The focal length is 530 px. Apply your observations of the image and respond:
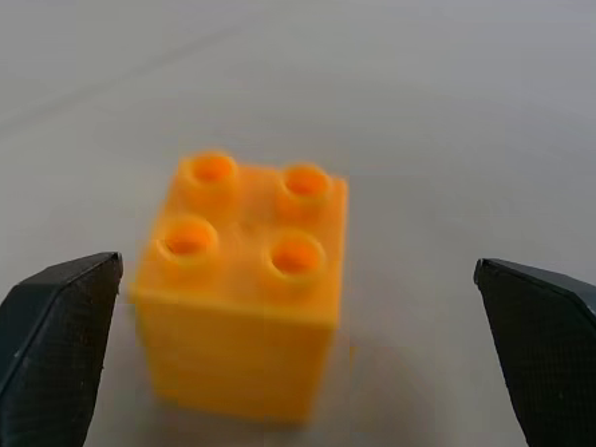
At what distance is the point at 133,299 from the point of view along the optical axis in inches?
3.15

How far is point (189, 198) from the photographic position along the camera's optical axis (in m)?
0.095

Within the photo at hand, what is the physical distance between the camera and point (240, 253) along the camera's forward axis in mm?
88

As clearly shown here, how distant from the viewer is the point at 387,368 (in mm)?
108

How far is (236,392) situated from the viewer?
0.096 metres

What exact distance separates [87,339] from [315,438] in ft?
0.156

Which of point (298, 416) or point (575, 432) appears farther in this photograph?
point (298, 416)

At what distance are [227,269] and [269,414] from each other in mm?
33

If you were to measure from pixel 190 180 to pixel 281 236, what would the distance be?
0.022 meters

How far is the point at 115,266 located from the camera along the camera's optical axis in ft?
0.322

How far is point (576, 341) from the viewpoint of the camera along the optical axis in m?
0.072

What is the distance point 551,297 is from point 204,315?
0.051 metres

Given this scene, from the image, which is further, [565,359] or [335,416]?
[335,416]

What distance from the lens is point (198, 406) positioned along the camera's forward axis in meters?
0.101

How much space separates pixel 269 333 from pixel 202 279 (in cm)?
1.4

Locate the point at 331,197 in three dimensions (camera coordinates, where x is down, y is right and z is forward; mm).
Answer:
(-5, 6, 99)

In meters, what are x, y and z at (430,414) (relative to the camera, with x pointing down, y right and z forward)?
(0.036, 0.025, 0.100)

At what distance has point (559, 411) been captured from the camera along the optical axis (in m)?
0.074

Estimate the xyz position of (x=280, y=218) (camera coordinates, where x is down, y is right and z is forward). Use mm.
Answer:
(-1, -3, 95)
